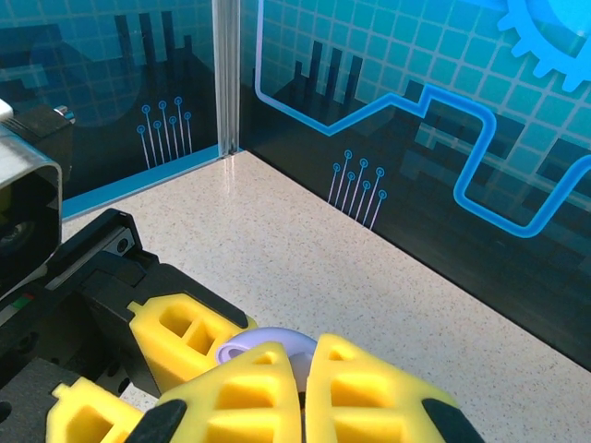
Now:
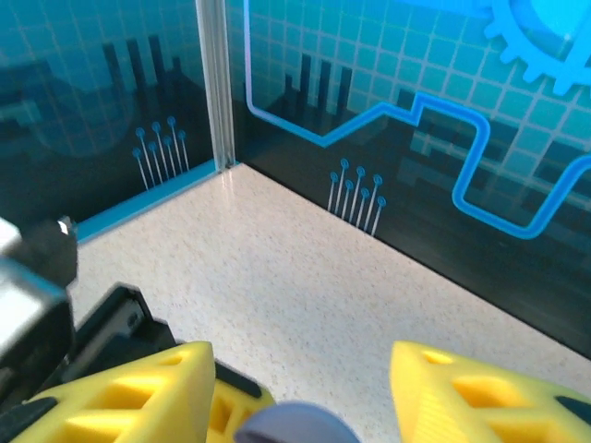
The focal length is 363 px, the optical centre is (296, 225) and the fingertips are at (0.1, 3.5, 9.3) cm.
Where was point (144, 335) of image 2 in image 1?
[133, 259]
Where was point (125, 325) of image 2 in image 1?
[114, 249]
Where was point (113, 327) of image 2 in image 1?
[101, 248]
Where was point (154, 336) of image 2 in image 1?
[144, 264]
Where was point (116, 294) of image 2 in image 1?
[107, 215]
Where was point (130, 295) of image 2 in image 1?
[122, 220]
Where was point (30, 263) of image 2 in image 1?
[20, 133]
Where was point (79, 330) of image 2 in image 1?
[66, 242]
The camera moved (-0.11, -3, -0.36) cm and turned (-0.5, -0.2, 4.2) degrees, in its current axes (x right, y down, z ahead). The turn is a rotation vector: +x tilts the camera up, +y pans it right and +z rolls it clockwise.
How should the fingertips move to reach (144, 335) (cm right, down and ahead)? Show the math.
Same point in image 1: (133, 259)
Lens distortion: small
Without the rotation = (133, 259) rotated by (0.5, 0.2, -4.2) degrees = (137, 268)
Shift in y = 268 − 335 = -67 px
Pixels from centre = 268 − 225 = 43 px
Depth = (focal length × move down − pixels from centre × move ahead) ÷ shift = (363 × (-3) − 43 × (-0.36)) ÷ (-67) = (-1089 − (-15.48)) ÷ (-67) = -1073.52 ÷ (-67) = 16.0 cm
Right of the camera = (x − centre x) × depth ÷ focal length = (144 − 296) × 16.0 ÷ 363 = -6.7 cm
Down from the camera = (y − centre y) × depth ÷ focal length = (335 − 225) × 16.0 ÷ 363 = 4.8 cm
From the fingertips = (right, down, depth) − fingertips = (-6.7, 4.8, 16.0) − (0.1, 3.5, 9.3) = (-6.8, 1.3, 6.7) cm
Between the fingers? no
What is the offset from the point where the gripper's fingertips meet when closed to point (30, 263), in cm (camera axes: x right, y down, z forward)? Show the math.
Same point in image 1: (20, 133)
Lens distortion: small
Without the rotation = (20, 133) rotated by (0.5, 0.2, -4.2) degrees = (15, 150)
Shift in y = 150 − 263 = -113 px
Pixels from centre = 150 − 225 = -75 px
Depth = (focal length × move down − pixels from centre × move ahead) ÷ shift = (363 × (-3) − (-75) × (-0.36)) ÷ (-113) = (-1089 − 27) ÷ (-113) = -1116 ÷ (-113) = 9.9 cm
Right of the camera ≈ -7.4 cm
Down from the camera ≈ 1.1 cm
From the fingertips = (right, down, depth) − fingertips = (-7.4, 1.1, 9.9) − (0.1, 3.5, 9.3) = (-7.5, -2.4, 0.6) cm
Between the fingers? no
